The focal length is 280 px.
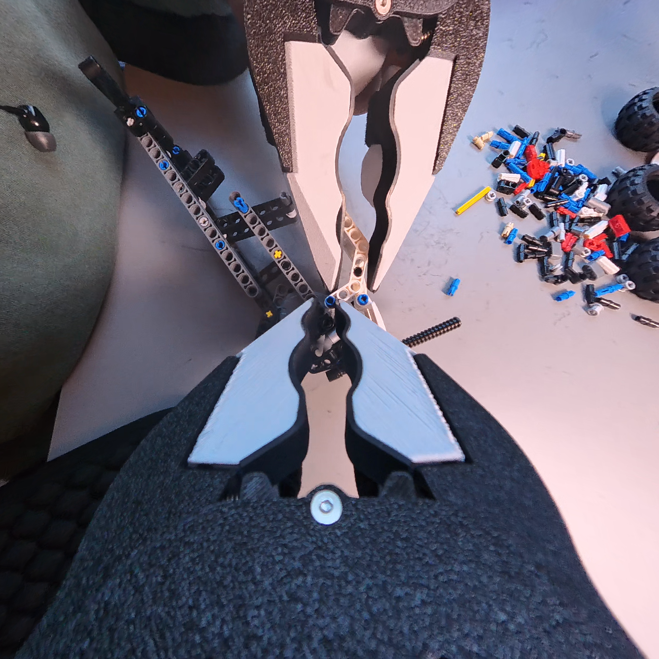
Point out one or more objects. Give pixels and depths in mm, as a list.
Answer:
- white beam (358, 249): 152 mm
- assembly (322, 344): 148 mm
- yellow axle (472, 200): 237 mm

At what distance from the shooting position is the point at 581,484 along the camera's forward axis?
197 millimetres

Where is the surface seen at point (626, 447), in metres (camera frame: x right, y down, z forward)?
(0.220, 0.087, 0.204)

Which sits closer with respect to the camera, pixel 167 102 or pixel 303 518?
pixel 303 518

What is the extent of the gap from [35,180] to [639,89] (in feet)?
1.719

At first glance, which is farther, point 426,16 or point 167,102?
point 167,102

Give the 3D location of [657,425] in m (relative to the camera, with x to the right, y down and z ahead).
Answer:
(0.248, 0.073, 0.209)

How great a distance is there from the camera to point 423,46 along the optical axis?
11.0cm

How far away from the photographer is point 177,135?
0.238 metres

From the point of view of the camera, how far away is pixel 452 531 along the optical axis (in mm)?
49

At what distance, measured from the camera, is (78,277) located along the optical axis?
182mm

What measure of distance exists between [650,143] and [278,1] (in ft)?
1.151

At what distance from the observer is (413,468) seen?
0.205 feet

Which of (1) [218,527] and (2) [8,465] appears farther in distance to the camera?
(2) [8,465]

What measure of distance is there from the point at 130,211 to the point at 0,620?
0.259m

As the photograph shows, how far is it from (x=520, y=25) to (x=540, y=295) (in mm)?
299

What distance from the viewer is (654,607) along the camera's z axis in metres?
0.182

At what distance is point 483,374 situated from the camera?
0.210 metres
